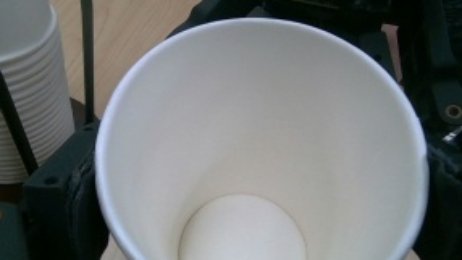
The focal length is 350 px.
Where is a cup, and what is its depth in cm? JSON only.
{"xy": [249, 184], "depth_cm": 15.1}
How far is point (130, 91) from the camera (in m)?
0.085
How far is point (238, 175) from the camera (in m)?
0.146
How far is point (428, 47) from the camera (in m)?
0.127
